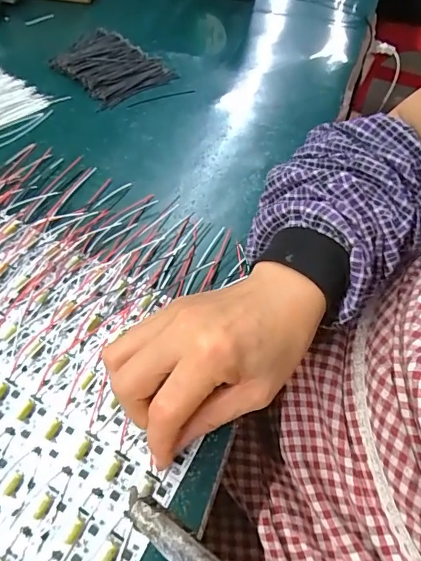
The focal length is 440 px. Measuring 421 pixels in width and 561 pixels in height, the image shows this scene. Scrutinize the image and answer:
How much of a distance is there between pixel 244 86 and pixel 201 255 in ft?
0.810

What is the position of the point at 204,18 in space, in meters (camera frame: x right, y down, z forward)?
(-0.009, -0.382, 0.616)

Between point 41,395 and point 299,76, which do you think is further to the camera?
point 299,76

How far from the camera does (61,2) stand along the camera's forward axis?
598 mm

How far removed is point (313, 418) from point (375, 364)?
2.73 inches

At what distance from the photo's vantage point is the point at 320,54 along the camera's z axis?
0.572m

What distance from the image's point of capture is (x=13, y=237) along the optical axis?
1.161ft

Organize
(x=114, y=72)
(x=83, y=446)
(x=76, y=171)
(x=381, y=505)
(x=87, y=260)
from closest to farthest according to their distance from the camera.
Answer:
1. (x=83, y=446)
2. (x=381, y=505)
3. (x=87, y=260)
4. (x=76, y=171)
5. (x=114, y=72)

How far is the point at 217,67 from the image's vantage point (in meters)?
0.526

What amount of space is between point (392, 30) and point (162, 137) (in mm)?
977

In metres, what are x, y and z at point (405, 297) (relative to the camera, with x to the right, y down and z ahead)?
(0.148, 0.011, 0.349)

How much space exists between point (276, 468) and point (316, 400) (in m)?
0.069

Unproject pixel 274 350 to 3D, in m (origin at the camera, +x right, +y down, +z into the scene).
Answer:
(0.033, 0.037, 0.243)

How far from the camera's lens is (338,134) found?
1.150ft

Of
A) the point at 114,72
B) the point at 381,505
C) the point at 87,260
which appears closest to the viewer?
the point at 381,505

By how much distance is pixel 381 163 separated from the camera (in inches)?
12.81

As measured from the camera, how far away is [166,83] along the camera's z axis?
49.3cm

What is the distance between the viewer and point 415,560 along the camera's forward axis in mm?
300

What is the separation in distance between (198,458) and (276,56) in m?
0.485

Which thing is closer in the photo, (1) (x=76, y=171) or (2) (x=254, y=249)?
(2) (x=254, y=249)

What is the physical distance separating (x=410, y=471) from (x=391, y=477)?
1.5 centimetres

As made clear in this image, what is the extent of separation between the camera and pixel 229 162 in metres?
0.423
